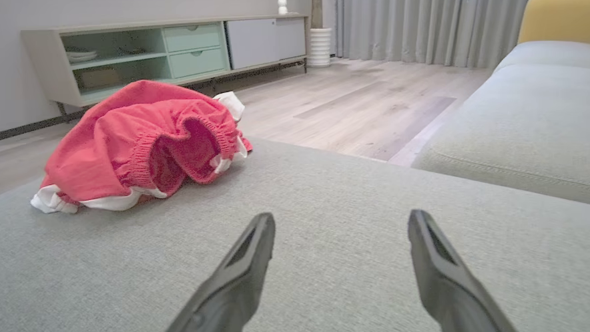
If I'm looking through this camera, how far away is the white pot @ x=320, y=47?
Answer:
3.38 m
If I'm looking through this camera, how far away is the point at x=126, y=73?
Answer:
2.21 m
If I'm looking through this camera, how far away is the point at x=566, y=36?
Answer:
2.07 m
If I'm looking through this camera, how far away is the point at x=211, y=228?
Answer:
0.32 m
If I'm looking through this camera, how far away is the point at x=272, y=85?
Answer:
2.82 m
